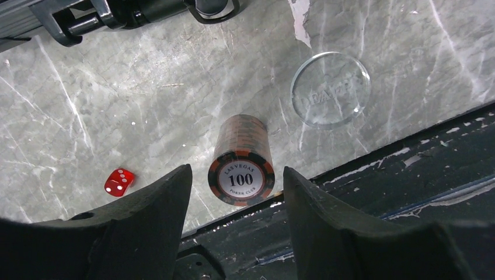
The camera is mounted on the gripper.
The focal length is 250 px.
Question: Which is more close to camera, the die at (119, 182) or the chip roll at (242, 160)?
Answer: the chip roll

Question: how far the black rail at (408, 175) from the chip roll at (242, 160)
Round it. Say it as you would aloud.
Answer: seventeen centimetres

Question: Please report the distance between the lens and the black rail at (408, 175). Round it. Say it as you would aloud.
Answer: twenty-two centimetres

